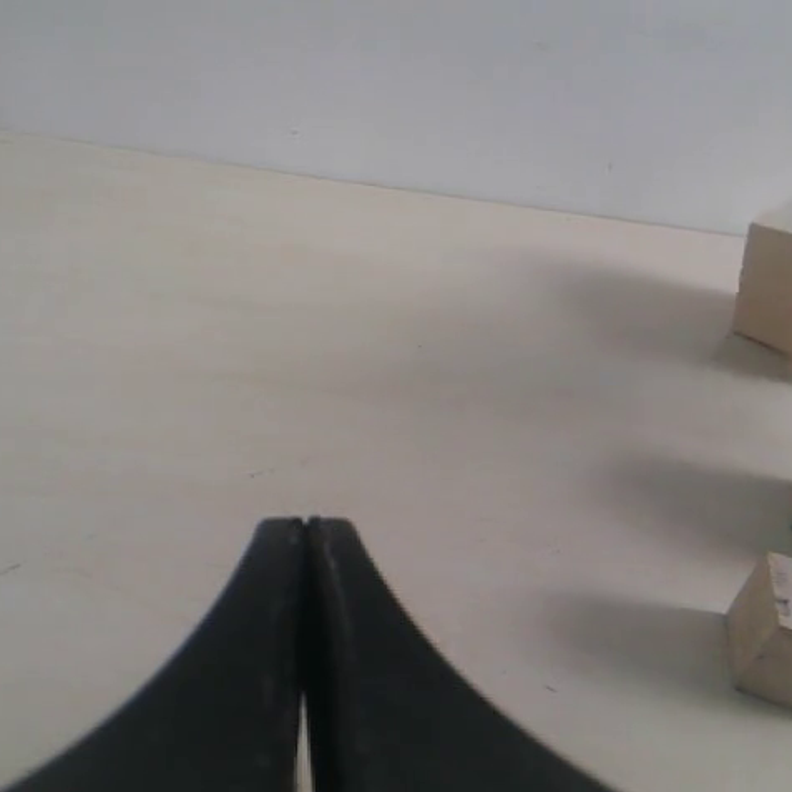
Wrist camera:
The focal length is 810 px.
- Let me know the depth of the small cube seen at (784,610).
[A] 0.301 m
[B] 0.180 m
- A
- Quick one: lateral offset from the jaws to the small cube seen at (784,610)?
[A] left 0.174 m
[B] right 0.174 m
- B
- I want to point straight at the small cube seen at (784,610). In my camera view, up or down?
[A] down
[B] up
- A
